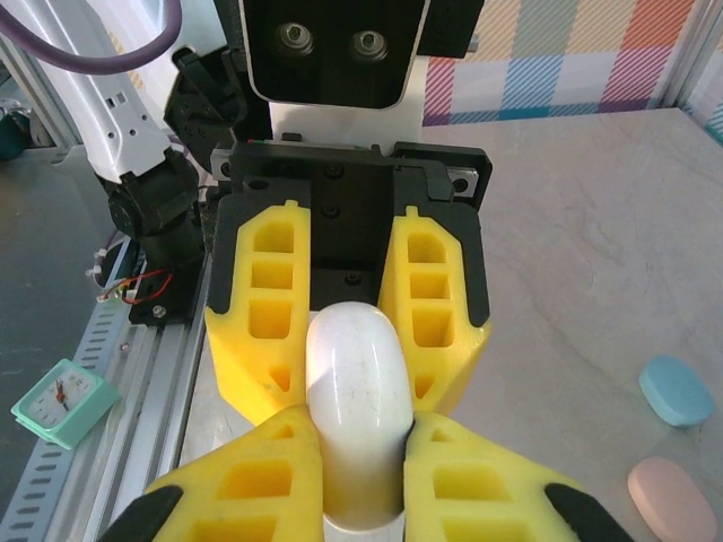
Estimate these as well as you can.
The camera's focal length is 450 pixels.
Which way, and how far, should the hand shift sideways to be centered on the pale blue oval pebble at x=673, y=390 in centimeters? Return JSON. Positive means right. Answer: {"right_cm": 26.7}
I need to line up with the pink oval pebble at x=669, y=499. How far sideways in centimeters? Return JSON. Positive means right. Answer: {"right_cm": 22.5}
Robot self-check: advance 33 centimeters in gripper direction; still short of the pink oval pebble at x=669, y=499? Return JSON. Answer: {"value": false}
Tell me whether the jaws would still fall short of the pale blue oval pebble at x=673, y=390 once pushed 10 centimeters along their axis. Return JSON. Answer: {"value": true}
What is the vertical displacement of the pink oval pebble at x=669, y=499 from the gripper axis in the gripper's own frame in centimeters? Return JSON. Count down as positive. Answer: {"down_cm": 21.6}
